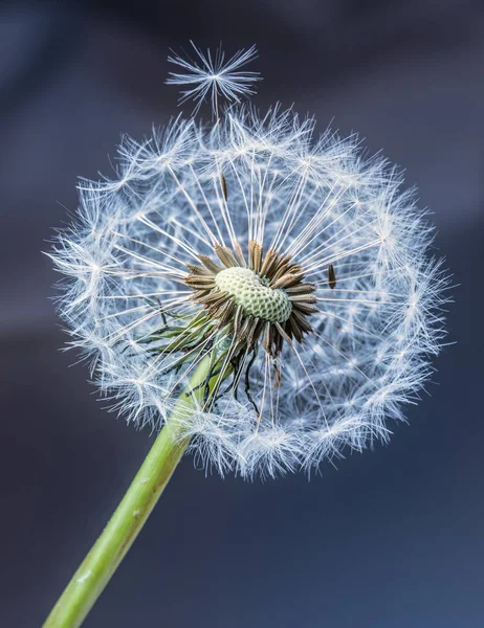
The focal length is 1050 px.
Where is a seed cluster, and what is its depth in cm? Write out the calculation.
Location: (255, 295)
Opposite edges: (189, 264), (311, 328)
Size in the image = sqrt((311 - 189)^2 + (328 - 264)^2) = 138 px
Actual size: about 1.5 cm
Depth = focal length * actual size / size in the image = 1050 * 1.5 / 138 = 11.4 cm
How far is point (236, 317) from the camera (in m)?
0.111
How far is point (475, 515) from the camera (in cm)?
14.2
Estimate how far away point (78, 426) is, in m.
0.141
